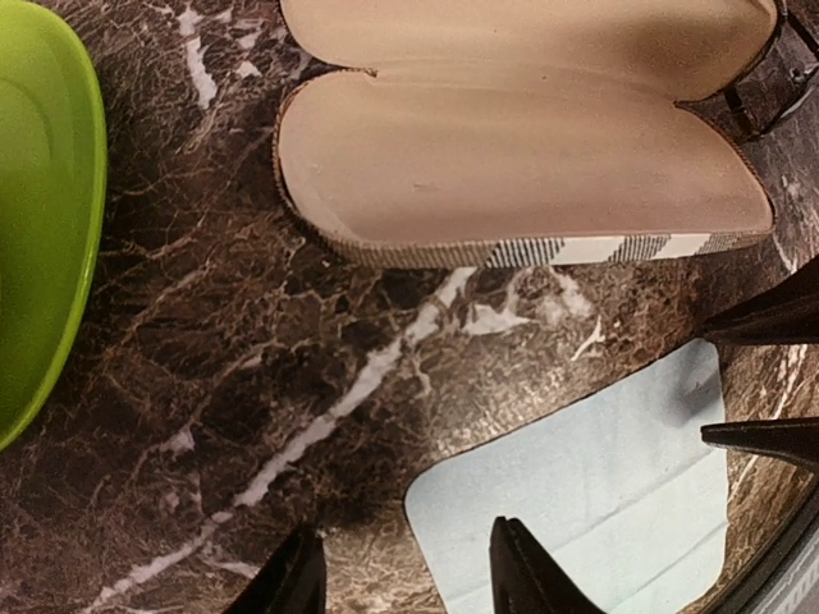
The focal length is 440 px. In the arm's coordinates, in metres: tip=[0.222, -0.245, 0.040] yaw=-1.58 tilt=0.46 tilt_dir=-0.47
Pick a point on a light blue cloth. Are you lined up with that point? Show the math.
Light blue cloth: pixel (612, 479)
Going straight down, the gripper lands at: (386, 492)
Gap right in the picture ≈ 0.081 m
Gap up in the picture ≈ -0.009 m, after correcting for the viewing angle (in raw pixels, the point is above the landing spot)
Picture right, in the arm's axes = (cos(yaw), sin(yaw)) = (cos(-1.58), sin(-1.58)) = (-0.009, -1.000)
Picture up, in the arm's axes = (-sin(yaw), cos(yaw)) = (1.000, -0.009)
Move = gap right · picture right + gap up · picture up = 0.081 · (-0.009, -1.000) + (-0.009) · (1.000, -0.009) = (-0.010, -0.081) m
Goal = tip + move = (0.222, -0.245) + (-0.010, -0.081) = (0.212, -0.326) m
Distance to move = √((-0.010)² + (-0.081)²) = 0.082 m
Lined up (within 0.02 m)? 0.082 ≥ 0.02, so no
